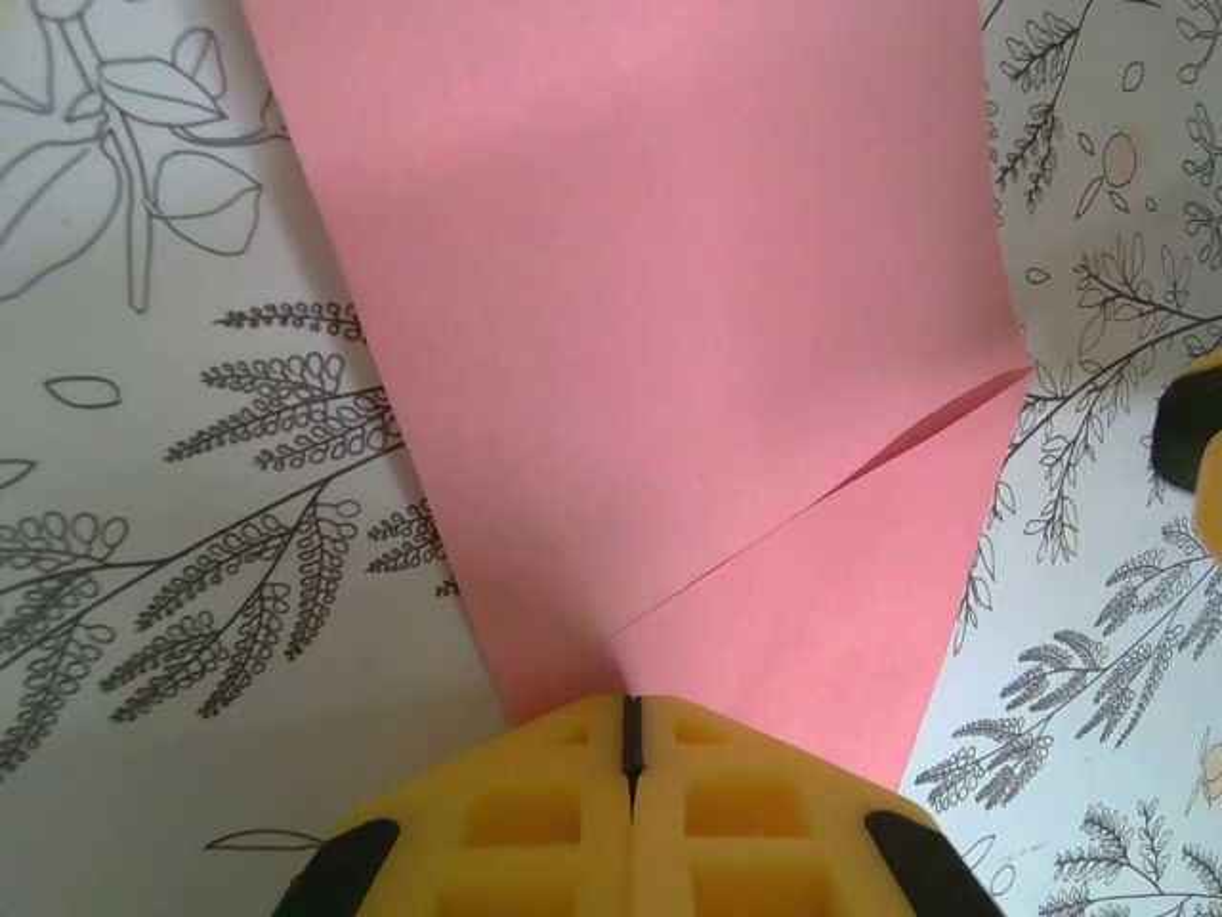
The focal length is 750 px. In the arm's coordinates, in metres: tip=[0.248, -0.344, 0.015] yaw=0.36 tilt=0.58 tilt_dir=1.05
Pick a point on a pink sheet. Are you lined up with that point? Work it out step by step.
Pink sheet: at (669, 247)
Where the gripper would land: (624, 725)
Error right in the image ~ 0.006 m
Error up in the image ~ 0.061 m
Image right, in the arm's axes = (cos(yaw), sin(yaw)) = (cos(0.36), sin(0.36)) = (0.936, 0.352)
Image up, in the arm's axes = (-sin(yaw), cos(yaw)) = (-0.352, 0.936)
Move = error right * image right + error up * image up = 0.006 * (0.936, 0.352) + 0.061 * (-0.352, 0.936) = (-0.016, 0.059) m
New position = tip + move = (0.248, -0.344) + (-0.016, 0.059) = (0.232, -0.285) m
Distance to move = sqrt((-0.016)**2 + 0.059**2) = 0.061 m
Lined up (within 0.02 m)? 0.061 >= 0.02, so no
